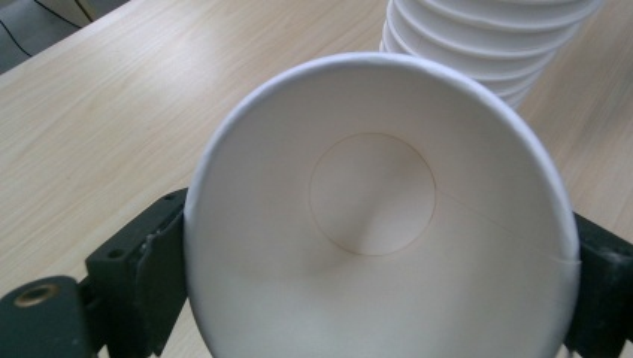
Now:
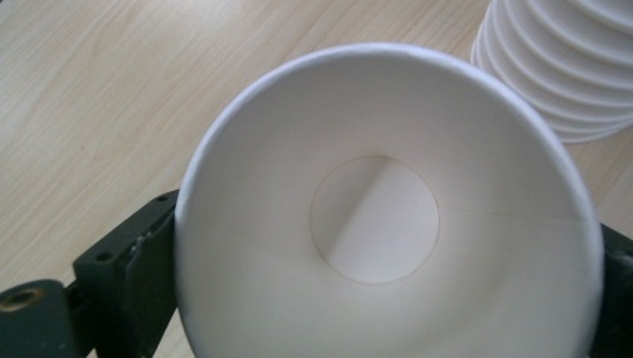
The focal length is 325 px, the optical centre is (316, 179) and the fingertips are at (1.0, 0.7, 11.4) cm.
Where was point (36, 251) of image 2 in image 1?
[9, 262]
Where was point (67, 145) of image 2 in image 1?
[55, 175]
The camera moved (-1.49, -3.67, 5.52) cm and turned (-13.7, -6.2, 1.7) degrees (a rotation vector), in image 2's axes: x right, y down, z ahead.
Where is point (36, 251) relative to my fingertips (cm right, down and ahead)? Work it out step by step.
In image 1: (9, 262)
Lens distortion: small
Corrected for the turn = (9, 262) rotated by (13.7, 6.2, -1.7) degrees = (79, 186)
Disparity in y = 186 − 251 = -65 px
Pixels from centre = 186 − 179 = 7 px
Depth = (focal length × move down − pixels from centre × move ahead) ÷ disparity = (325 × (-3.67) − 7 × 5.52) ÷ (-65) = (-1192.75 − 38.64) ÷ (-65) = -1231.39 ÷ (-65) = 18.9 cm
Right of the camera ≈ -16.5 cm
Down from the camera ≈ 4.2 cm
From the fingertips = (right, down, depth) − fingertips = (-16.5, 4.2, 18.9) − (1.0, 0.7, 11.4) = (-17.5, 3.5, 7.5) cm
Between the fingers? no
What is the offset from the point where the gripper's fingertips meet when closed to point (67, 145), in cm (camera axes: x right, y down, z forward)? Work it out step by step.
In image 1: (55, 175)
Lens distortion: small
Corrected for the turn = (55, 175) rotated by (13.7, 6.2, -1.7) degrees = (101, 106)
Disparity in y = 106 − 145 = -39 px
Pixels from centre = 106 − 179 = -73 px
Depth = (focal length × move down − pixels from centre × move ahead) ÷ disparity = (325 × (-3.67) − (-73) × 5.52) ÷ (-39) = (-1192.75 − (-402.96)) ÷ (-39) = -789.79 ÷ (-39) = 20.3 cm
Right of the camera = (x − centre x) × depth ÷ focal length = (67 − 316) × 20.3 ÷ 325 = -15.6 cm
Down from the camera = (y − centre y) × depth ÷ focal length = (145 − 179) × 20.3 ÷ 325 = -2.1 cm
From the fingertips = (right, down, depth) − fingertips = (-15.6, -2.1, 20.3) − (1.0, 0.7, 11.4) = (-16.6, -2.8, 8.9) cm
Between the fingers? no
